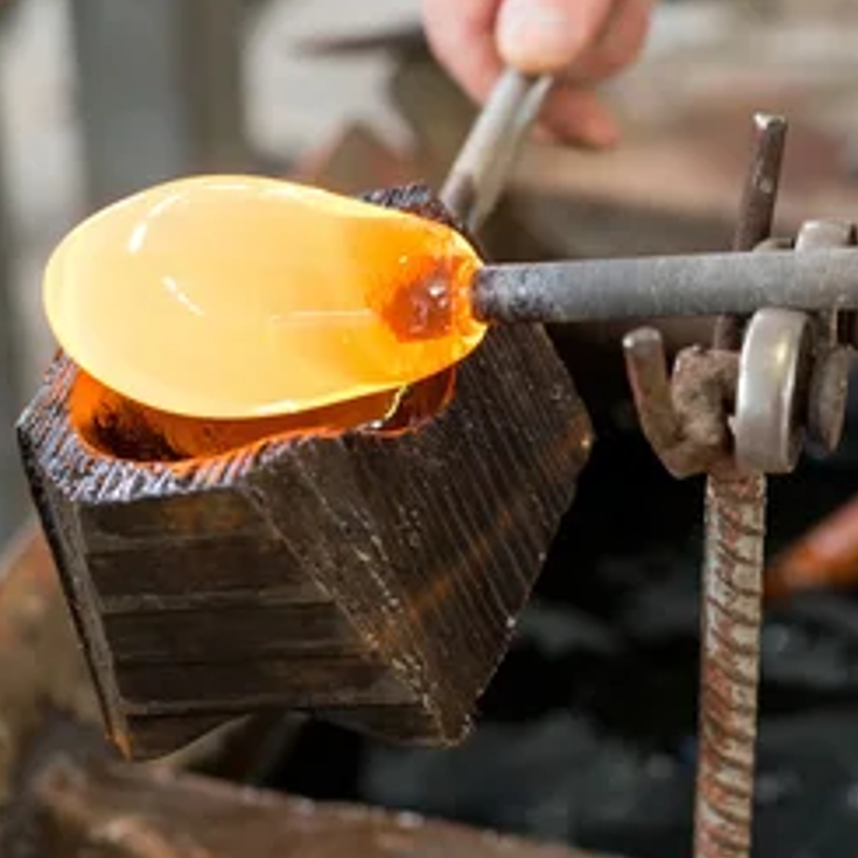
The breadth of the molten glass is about 6.7 cm.
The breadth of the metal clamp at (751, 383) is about 6.8 cm.
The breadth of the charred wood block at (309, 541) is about 15.1 cm.
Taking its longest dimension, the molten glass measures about 12.0 cm.
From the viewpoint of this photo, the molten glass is 86.8 cm away.
